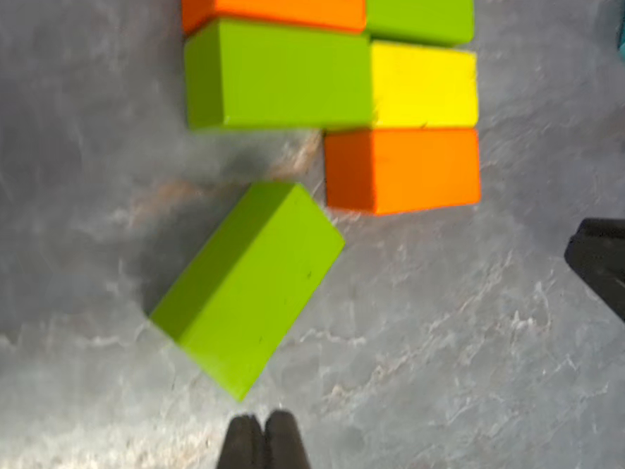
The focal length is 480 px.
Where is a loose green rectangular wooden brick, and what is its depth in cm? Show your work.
Position in the image: (245, 289)
Endpoints: (193, 359), (316, 204)
Size in pixels = sqrt((316 - 193)^2 + (359 - 204)^2) = 198 px
Physical size ≈ 5.9 cm
Distance from the camera = focal length * physical size / size in pixels = 480 * 5.9 / 198 = 14.3 cm
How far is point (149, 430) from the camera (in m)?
0.160
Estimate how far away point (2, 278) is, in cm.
13.9
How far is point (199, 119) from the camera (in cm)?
15.8
